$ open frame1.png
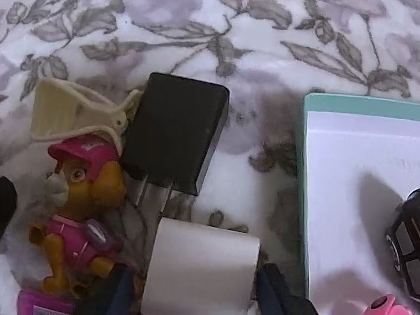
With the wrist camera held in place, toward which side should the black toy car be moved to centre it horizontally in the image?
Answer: left
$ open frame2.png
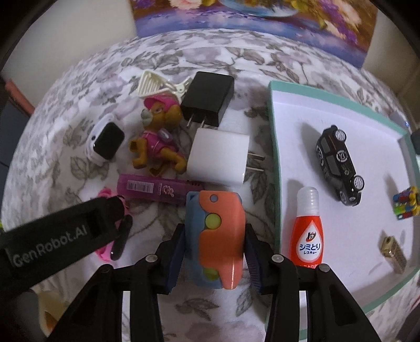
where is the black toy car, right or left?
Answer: right
